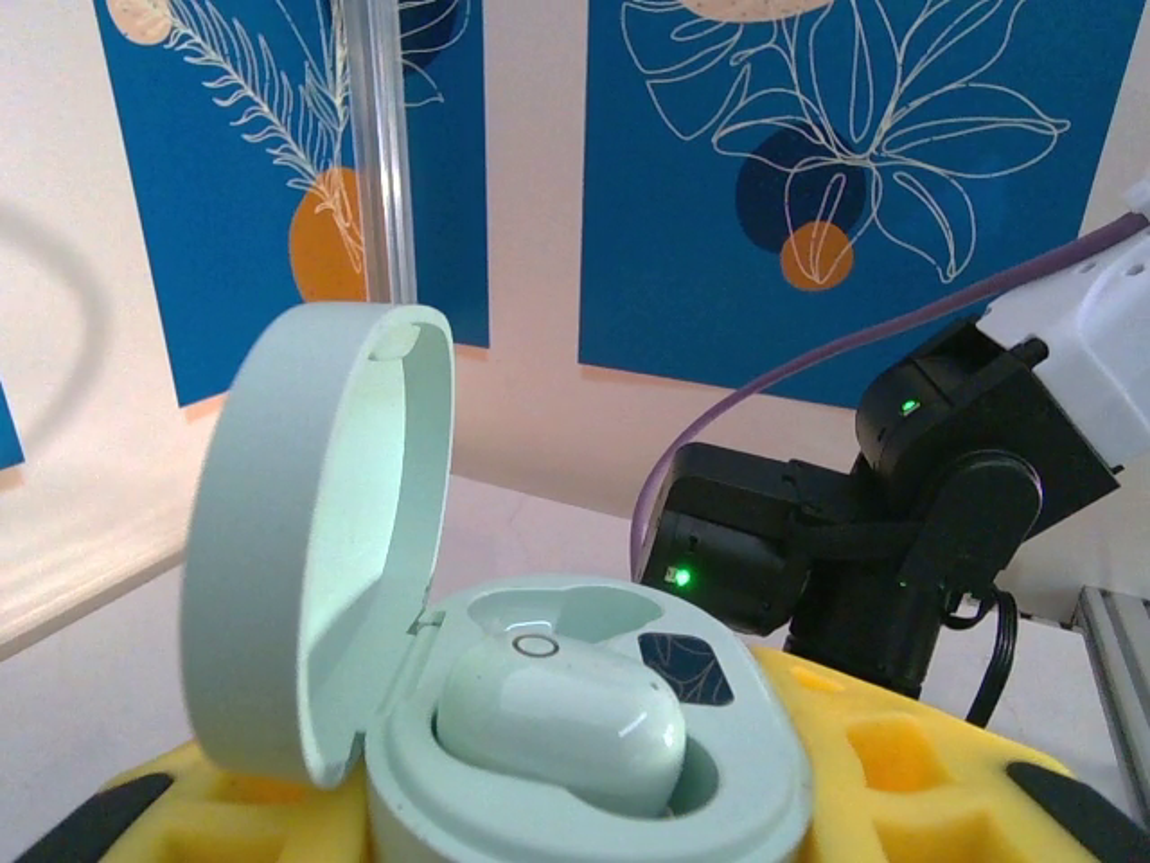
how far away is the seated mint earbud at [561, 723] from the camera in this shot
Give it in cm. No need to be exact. 6 cm
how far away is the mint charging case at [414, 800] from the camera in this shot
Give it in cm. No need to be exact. 6 cm
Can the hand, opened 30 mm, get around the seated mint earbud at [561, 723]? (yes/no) yes
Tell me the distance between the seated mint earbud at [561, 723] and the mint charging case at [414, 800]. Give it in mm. 13 mm
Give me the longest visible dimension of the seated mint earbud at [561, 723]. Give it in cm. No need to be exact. 2 cm
